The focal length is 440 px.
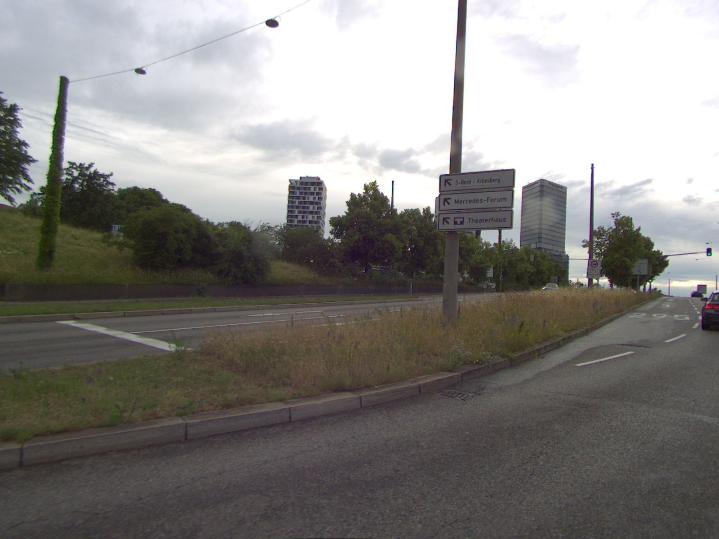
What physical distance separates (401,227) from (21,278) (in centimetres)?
3594

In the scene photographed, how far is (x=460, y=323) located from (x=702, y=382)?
15.8ft

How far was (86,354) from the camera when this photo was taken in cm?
800

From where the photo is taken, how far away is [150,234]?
27.6 meters

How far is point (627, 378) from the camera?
7298 millimetres

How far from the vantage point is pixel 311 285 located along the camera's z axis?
37.5 metres

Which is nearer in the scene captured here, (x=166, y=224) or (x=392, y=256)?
(x=166, y=224)

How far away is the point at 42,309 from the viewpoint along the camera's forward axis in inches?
491

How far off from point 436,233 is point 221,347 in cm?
4964

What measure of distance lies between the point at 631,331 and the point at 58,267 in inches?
1028

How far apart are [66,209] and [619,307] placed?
5767 cm

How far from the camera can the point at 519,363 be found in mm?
8596

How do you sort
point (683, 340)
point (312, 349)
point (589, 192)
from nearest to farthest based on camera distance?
point (312, 349) < point (683, 340) < point (589, 192)

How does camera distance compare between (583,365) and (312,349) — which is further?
(583,365)

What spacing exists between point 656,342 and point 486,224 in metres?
5.18

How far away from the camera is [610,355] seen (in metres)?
9.75

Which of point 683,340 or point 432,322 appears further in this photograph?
point 683,340

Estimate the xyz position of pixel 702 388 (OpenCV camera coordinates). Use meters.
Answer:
(4.96, 1.66, 6.70)

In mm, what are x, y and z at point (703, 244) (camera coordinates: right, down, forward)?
(46930, -3312, 63429)

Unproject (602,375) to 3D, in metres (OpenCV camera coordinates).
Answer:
(4.01, 1.68, 7.54)

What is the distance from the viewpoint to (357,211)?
44.9 metres

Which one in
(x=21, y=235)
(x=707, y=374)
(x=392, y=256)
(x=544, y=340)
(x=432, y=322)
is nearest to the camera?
(x=707, y=374)

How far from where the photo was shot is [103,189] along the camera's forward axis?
5699cm
